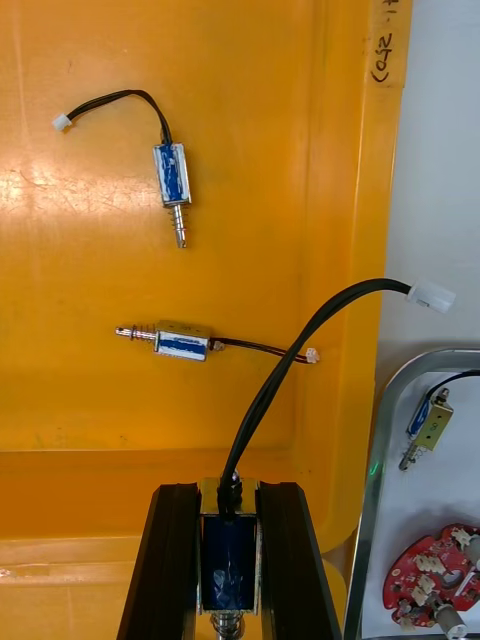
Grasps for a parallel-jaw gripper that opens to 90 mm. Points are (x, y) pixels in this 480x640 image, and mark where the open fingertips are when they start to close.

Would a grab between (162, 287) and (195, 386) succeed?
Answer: Yes

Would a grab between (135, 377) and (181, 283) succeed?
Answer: Yes

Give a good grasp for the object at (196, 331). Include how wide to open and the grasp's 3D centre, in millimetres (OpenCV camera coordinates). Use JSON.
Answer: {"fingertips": [[165, 368], [177, 304]], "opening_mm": 40, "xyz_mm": [-34, 16, 230]}

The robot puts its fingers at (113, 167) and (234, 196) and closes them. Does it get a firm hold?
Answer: Yes

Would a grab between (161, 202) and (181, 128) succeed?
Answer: No

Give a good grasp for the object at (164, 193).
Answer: [[136, 177], [206, 154]]

